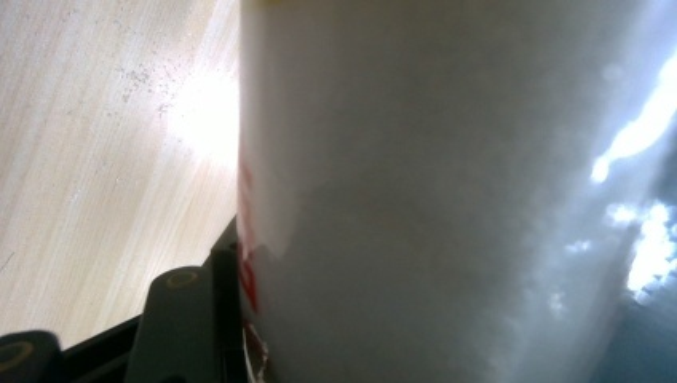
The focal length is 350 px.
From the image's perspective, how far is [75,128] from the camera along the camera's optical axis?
151mm

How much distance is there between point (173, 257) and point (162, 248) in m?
0.027

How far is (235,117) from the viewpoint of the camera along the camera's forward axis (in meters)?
0.309

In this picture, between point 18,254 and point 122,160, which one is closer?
point 18,254

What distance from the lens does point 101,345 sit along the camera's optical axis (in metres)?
0.062

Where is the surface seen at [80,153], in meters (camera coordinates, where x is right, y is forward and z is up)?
(-0.118, 0.159, 0.017)

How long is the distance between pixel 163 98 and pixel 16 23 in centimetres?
8.6

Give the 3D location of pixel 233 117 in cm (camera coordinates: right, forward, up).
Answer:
(-9.2, 30.7, 6.5)

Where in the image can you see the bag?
(447, 192)

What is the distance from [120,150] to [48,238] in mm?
53

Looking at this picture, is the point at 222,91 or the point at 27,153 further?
the point at 222,91

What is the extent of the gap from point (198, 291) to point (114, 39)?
0.475 ft

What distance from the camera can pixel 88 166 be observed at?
16.6cm

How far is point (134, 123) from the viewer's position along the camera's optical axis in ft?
0.613

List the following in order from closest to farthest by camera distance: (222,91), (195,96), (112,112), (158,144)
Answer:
1. (112,112)
2. (158,144)
3. (195,96)
4. (222,91)

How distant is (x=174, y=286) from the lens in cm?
6.8

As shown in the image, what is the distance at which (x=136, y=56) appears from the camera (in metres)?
0.172

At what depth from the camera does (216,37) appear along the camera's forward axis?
23.5 cm
